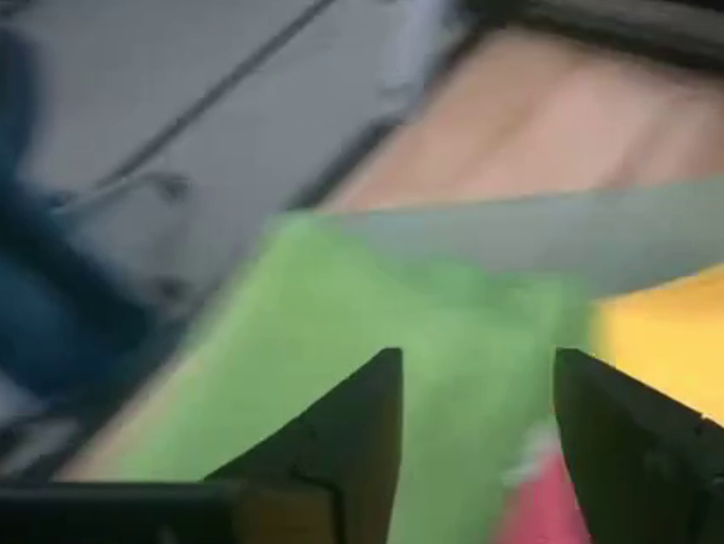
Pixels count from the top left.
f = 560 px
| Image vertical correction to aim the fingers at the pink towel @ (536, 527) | Down. |
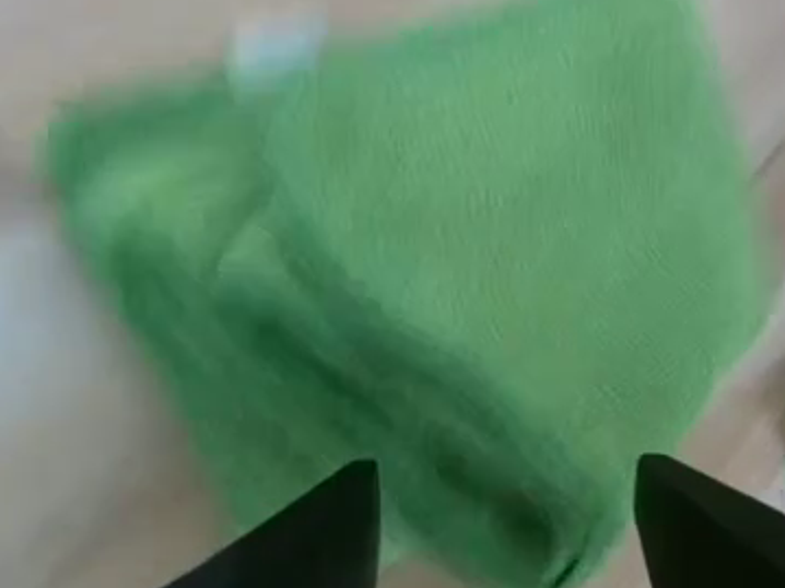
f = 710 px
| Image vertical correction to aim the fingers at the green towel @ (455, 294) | Up. |
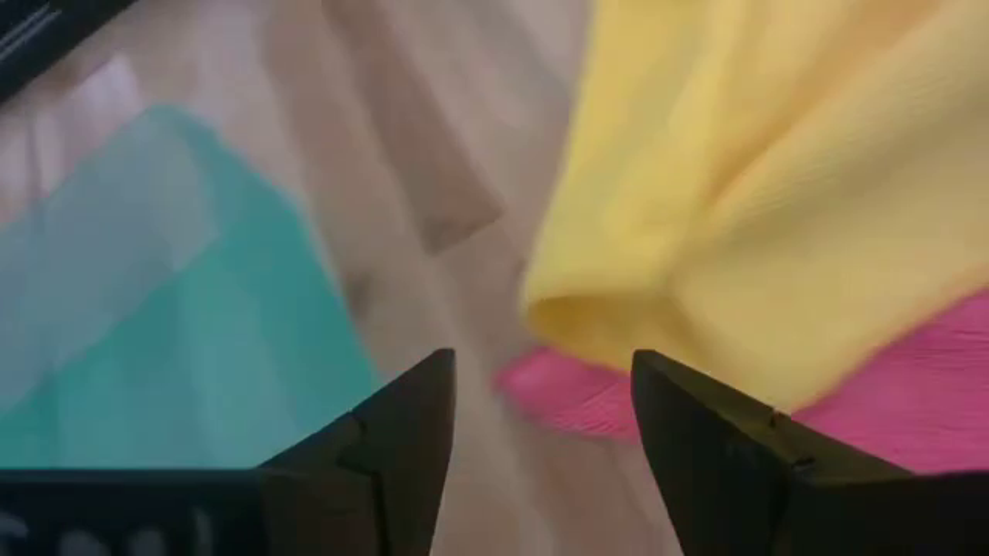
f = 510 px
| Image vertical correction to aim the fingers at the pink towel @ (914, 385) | Down. |
